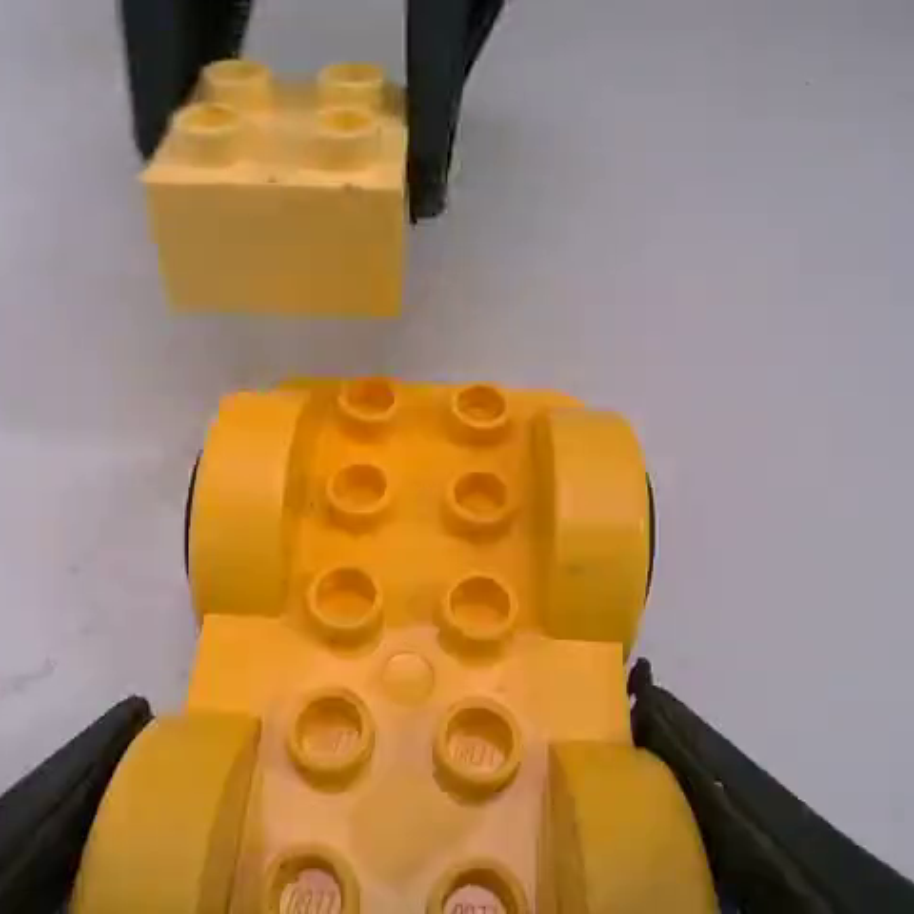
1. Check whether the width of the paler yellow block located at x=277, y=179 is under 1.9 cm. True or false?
false
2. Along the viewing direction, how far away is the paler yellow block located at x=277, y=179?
8.8 cm
